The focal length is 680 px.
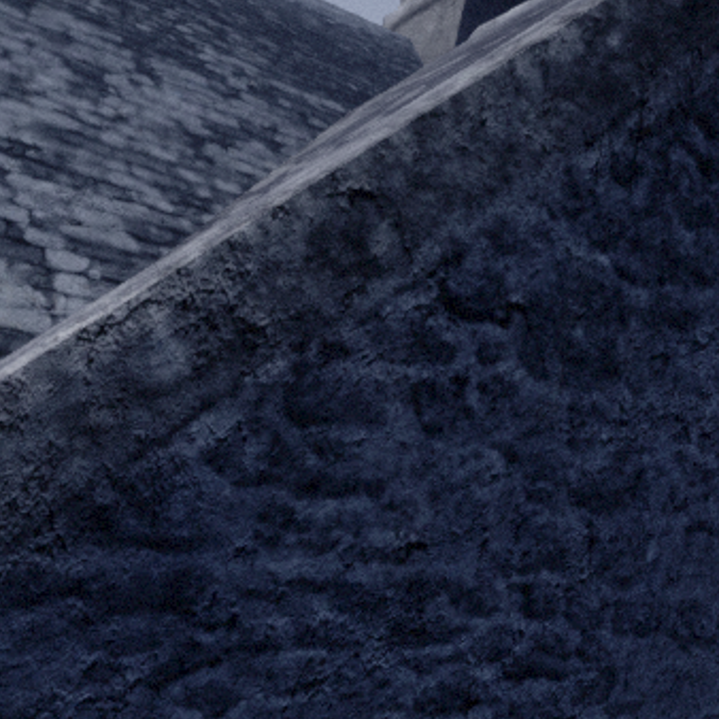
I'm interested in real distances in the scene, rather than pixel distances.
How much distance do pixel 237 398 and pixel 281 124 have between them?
5173 millimetres

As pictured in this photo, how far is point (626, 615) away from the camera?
2.68 metres

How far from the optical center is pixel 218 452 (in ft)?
5.54

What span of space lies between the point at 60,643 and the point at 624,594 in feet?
6.88

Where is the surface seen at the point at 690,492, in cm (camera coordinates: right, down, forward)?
(125, 54, 277)

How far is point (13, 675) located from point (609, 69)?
92.3 inches

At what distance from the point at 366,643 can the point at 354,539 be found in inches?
14.3

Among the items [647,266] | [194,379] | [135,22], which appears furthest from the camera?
[135,22]

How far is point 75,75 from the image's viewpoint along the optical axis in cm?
531

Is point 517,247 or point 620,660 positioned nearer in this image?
point 517,247

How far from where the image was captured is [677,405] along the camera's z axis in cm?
264

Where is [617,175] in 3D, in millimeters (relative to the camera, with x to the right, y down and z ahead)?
(753, -520, 2313)

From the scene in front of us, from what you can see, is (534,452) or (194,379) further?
(534,452)

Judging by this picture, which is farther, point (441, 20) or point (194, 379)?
point (441, 20)

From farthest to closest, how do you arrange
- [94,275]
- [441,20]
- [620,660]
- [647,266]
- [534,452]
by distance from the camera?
1. [441,20]
2. [94,275]
3. [620,660]
4. [647,266]
5. [534,452]

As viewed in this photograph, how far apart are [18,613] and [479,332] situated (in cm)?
148

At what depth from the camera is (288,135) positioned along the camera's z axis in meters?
6.35

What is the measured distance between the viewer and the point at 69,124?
16.0ft

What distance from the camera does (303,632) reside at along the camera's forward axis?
189cm

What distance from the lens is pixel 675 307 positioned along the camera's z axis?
2549 millimetres

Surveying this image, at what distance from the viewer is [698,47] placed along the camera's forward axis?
2.42m

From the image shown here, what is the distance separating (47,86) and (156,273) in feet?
13.5

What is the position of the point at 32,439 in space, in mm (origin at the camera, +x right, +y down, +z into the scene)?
(-755, 183, 1477)
